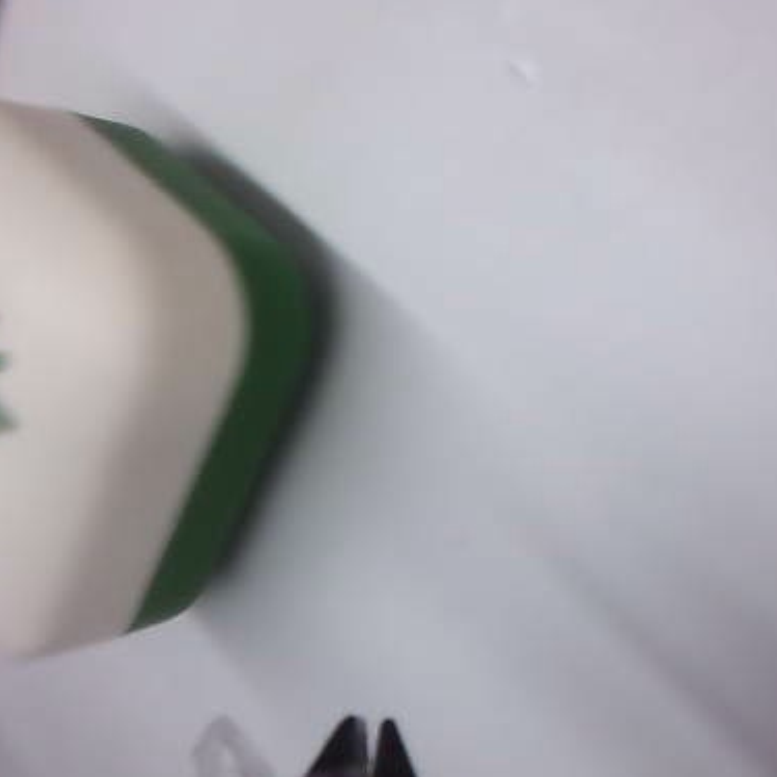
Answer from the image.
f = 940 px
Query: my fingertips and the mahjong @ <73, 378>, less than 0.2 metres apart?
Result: yes
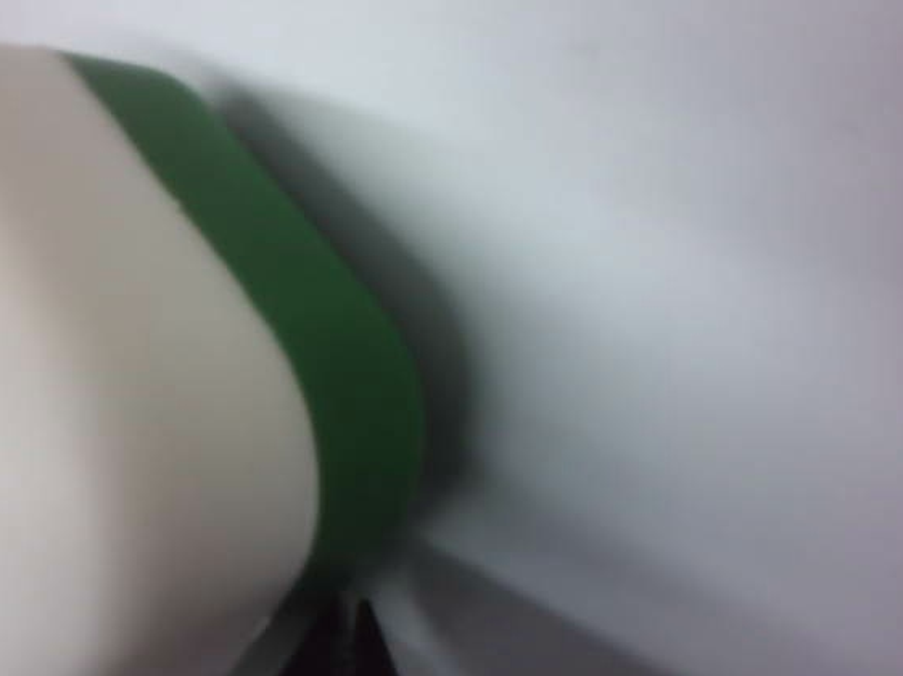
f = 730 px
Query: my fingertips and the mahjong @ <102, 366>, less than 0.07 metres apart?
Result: yes
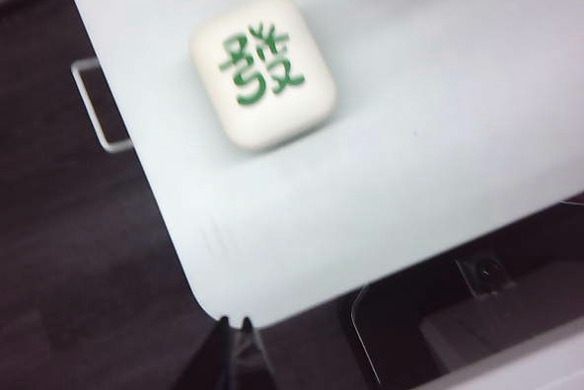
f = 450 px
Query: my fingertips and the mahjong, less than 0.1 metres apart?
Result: no
